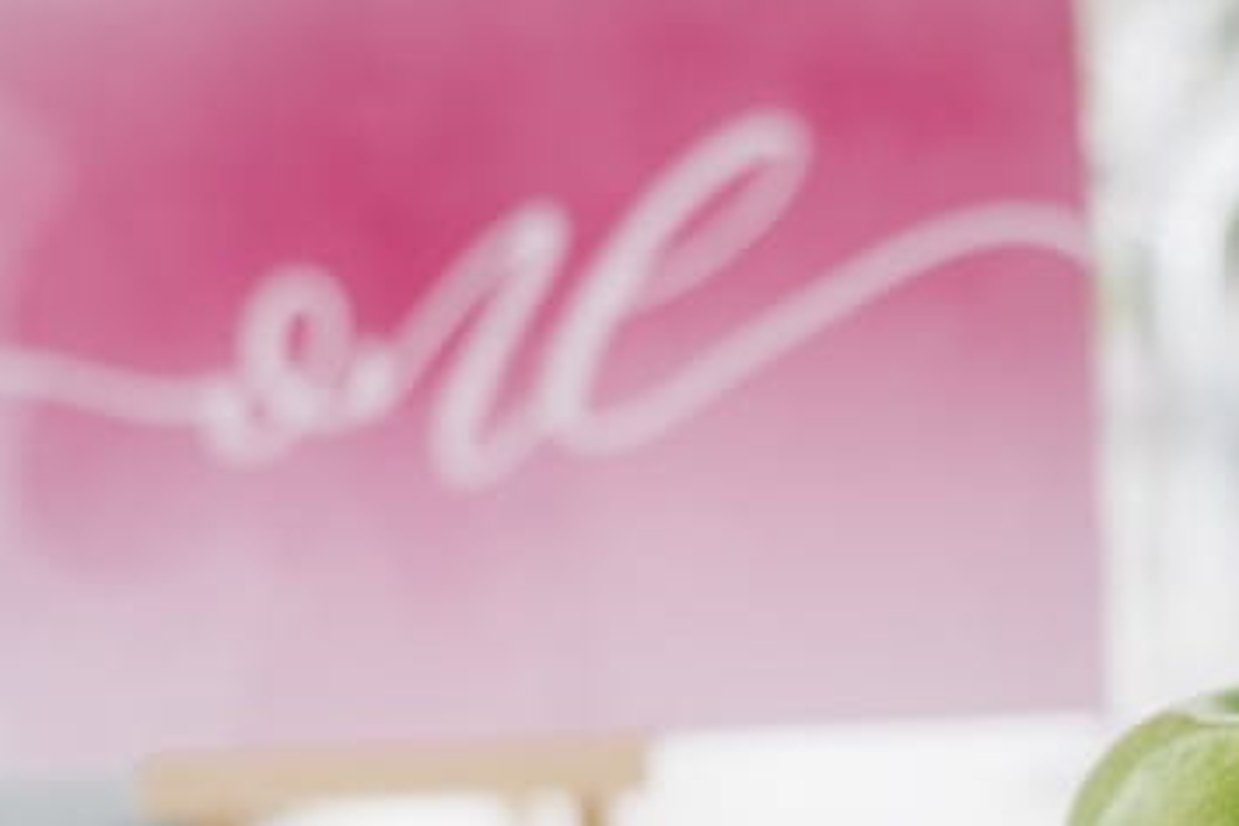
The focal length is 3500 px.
(1) Quick one: depth of the wooden mini easel (centimetres)? No need to be exact. Return JSON.
Solution: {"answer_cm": 68}
(2) distance from camera to the spot at [232, 677] (centimetres)? No need to be exact. Return JSON.
Solution: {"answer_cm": 65}
(3) Can you measure the wooden mini easel at [383, 771] to the spot at [288, 302] (centimetres)? No need to be exact. Return JSON.
Solution: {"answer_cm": 9}
